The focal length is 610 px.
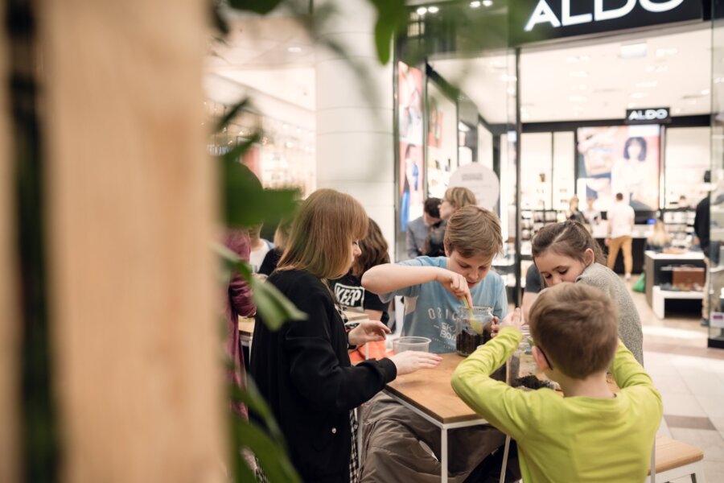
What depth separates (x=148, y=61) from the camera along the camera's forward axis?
229mm

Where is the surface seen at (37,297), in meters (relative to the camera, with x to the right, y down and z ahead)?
(-0.13, 0.02, 0.25)

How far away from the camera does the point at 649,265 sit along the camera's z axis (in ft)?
29.8

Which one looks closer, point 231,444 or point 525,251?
point 231,444

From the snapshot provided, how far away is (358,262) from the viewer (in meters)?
3.57

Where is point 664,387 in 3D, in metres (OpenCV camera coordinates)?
(2.46, 1.19, 4.93)

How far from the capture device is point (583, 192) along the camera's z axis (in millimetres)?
16297

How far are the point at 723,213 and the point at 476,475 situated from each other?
5.25m

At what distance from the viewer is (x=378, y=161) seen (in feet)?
0.94

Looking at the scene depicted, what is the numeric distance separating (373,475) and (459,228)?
102cm

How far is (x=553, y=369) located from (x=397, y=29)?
1.42 m

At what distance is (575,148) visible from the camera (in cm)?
1645

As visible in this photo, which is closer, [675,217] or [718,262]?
[718,262]

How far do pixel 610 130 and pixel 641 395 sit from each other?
15.9 meters

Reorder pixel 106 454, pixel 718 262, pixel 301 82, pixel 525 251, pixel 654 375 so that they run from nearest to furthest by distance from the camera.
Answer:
pixel 106 454 < pixel 301 82 < pixel 654 375 < pixel 718 262 < pixel 525 251

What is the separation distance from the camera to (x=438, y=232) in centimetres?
540

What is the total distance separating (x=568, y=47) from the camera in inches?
245

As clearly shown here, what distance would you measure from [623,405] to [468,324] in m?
0.90

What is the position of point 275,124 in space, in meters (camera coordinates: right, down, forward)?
(-0.05, -0.07, 0.37)

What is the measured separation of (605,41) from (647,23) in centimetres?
54

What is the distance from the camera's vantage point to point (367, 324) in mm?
2367

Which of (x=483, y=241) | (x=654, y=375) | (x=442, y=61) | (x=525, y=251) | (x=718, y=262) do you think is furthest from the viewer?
(x=525, y=251)

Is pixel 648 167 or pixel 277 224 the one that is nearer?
pixel 277 224
